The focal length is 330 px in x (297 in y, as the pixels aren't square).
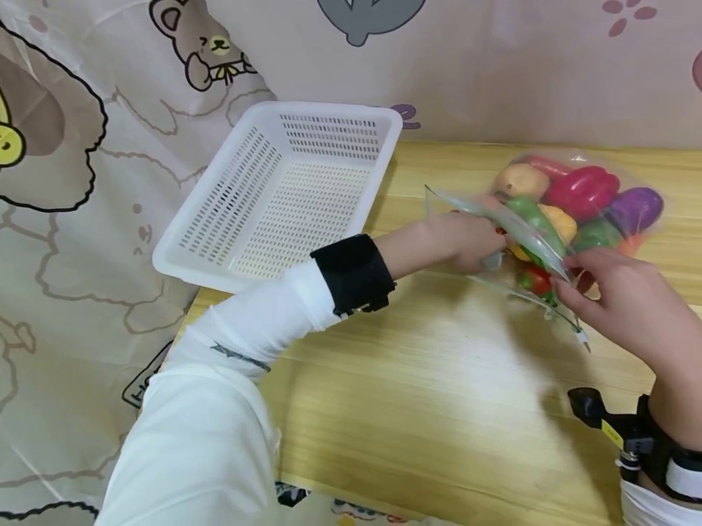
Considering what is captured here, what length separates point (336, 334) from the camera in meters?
0.464

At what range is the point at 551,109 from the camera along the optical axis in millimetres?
444

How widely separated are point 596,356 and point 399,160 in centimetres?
43.8

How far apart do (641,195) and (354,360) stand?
1.408 ft

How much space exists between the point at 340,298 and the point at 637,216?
36.4 cm

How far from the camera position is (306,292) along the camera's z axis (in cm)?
27.0

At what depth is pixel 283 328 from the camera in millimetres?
271

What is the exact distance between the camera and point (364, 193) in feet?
1.467

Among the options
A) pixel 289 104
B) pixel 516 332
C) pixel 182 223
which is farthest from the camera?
pixel 289 104

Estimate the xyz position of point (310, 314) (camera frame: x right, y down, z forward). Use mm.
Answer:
(-33, 46, 274)

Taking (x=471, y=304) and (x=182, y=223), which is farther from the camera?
(x=182, y=223)

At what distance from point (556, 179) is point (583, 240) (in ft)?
0.386

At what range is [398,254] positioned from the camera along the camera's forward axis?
281 millimetres

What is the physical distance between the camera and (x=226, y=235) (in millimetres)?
552

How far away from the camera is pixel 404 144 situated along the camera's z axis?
59.4cm

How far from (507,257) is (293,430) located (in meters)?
0.378

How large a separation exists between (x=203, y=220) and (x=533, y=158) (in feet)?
1.649

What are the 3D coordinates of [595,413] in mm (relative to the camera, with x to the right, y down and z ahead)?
(218, 150, 279)

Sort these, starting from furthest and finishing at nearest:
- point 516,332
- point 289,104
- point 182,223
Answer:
point 289,104, point 182,223, point 516,332

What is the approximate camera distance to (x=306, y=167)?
1.990 ft

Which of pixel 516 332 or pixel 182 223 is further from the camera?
pixel 182 223

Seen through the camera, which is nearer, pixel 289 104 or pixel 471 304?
pixel 471 304

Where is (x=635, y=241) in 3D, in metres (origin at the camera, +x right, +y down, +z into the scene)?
(0.336, -0.028, 0.364)
